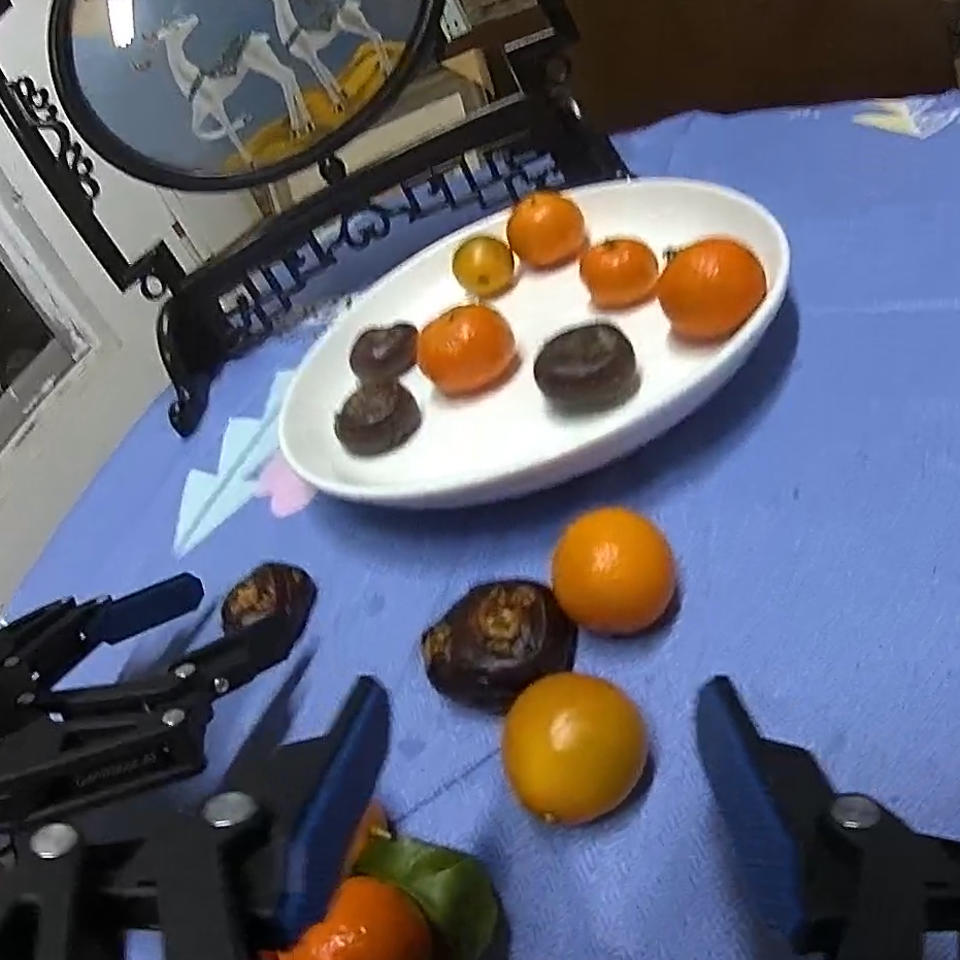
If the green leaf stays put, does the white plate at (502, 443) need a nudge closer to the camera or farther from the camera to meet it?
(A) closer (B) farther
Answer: A
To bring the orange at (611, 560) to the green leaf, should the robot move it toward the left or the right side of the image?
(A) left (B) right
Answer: A
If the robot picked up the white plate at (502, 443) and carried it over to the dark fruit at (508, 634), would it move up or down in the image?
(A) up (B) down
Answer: B
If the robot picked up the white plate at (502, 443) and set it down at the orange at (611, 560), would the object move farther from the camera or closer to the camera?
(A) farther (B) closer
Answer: B
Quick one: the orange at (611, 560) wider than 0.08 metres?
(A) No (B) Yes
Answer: A
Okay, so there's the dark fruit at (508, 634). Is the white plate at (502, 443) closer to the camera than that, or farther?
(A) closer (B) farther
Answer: B
